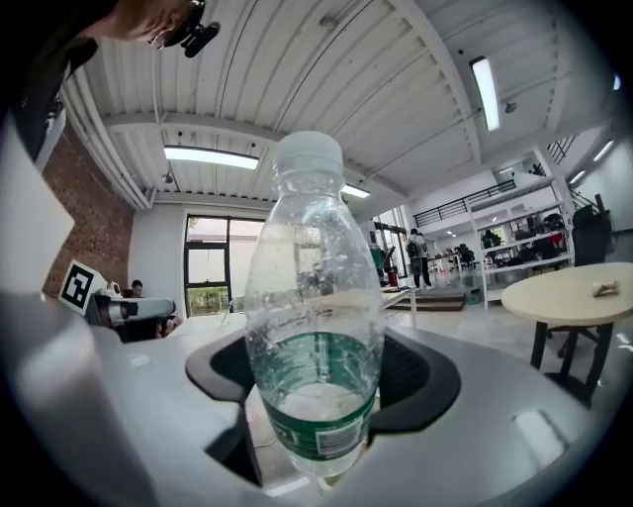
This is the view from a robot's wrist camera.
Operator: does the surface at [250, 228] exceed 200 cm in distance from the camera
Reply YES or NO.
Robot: YES
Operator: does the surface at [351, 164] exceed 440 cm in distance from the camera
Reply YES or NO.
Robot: NO
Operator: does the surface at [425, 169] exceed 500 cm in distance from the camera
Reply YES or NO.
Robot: NO
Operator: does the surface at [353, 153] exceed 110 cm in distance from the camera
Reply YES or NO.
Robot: YES
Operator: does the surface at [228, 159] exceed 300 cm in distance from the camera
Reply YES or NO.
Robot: NO
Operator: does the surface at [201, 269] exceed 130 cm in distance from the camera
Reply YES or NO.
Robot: YES
